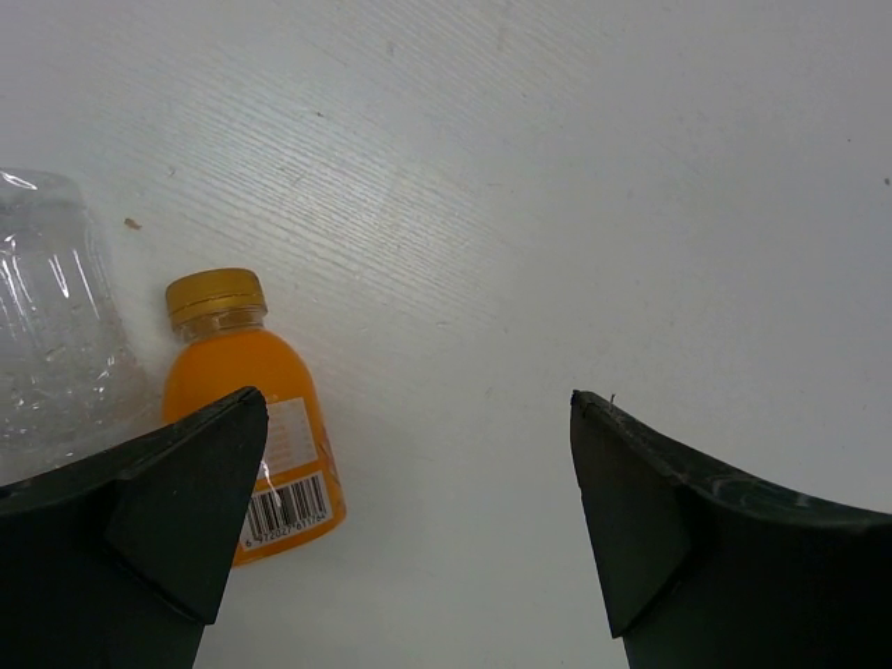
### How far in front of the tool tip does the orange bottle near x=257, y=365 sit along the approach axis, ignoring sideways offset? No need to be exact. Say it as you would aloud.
five centimetres

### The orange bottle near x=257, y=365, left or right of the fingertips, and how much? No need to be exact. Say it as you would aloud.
left seven centimetres

